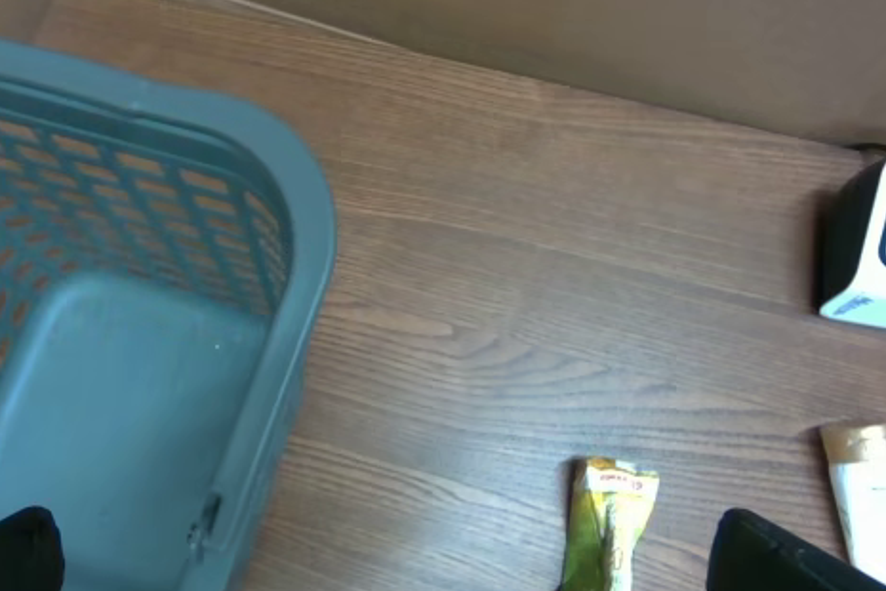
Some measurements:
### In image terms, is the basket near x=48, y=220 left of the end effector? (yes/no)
yes

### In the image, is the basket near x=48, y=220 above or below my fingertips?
above

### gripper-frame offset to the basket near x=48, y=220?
left 224 mm, down 50 mm, forward 340 mm

